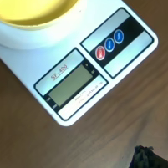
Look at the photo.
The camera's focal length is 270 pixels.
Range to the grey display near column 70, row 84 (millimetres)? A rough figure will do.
About 317 millimetres.
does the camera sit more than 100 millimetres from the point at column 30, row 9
Yes.
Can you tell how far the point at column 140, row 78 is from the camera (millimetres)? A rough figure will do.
About 345 millimetres.
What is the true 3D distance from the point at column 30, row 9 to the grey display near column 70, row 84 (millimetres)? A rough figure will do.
About 97 millimetres.
